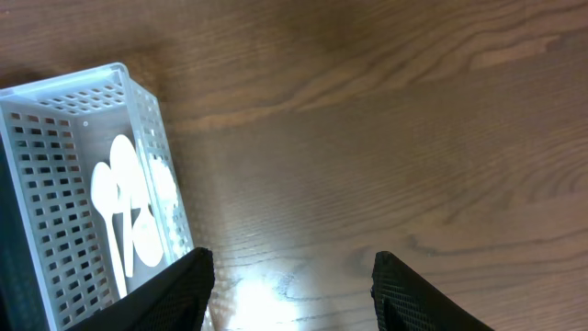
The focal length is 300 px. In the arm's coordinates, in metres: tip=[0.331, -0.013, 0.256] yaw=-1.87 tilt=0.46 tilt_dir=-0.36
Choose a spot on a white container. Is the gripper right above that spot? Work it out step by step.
White container: pixel (68, 111)
Going straight down, the gripper lands at: (285, 200)
Error right in the picture ~ -0.246 m
Error up in the picture ~ 0.101 m
Picture right, in the arm's axes = (cos(yaw), sin(yaw)) = (cos(-1.87), sin(-1.87)) = (-0.295, -0.956)
Picture up, in the arm's axes = (-sin(yaw), cos(yaw)) = (0.956, -0.295)
Move = error right * picture right + error up * picture up = -0.246 * (-0.295, -0.956) + 0.101 * (0.956, -0.295) = (0.169, 0.205) m
Target = tip + move = (0.331, -0.013) + (0.169, 0.205) = (0.500, 0.192) m
Length of the move = sqrt(0.169**2 + 0.205**2) = 0.266 m
Lined up (within 0.02 m)? 0.266 >= 0.02, so no
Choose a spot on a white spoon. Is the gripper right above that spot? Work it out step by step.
White spoon: pixel (103, 193)
Going straight down, the gripper lands at: (285, 200)
Error right in the picture ~ -0.215 m
Error up in the picture ~ 0.008 m
Picture right, in the arm's axes = (cos(yaw), sin(yaw)) = (cos(-1.87), sin(-1.87)) = (-0.295, -0.956)
Picture up, in the arm's axes = (-sin(yaw), cos(yaw)) = (0.956, -0.295)
Move = error right * picture right + error up * picture up = -0.215 * (-0.295, -0.956) + 0.008 * (0.956, -0.295) = (0.071, 0.203) m
Target = tip + move = (0.331, -0.013) + (0.071, 0.203) = (0.402, 0.190) m
Length of the move = sqrt(0.071**2 + 0.203**2) = 0.215 m
Lined up (within 0.02 m)? 0.215 >= 0.02, so no
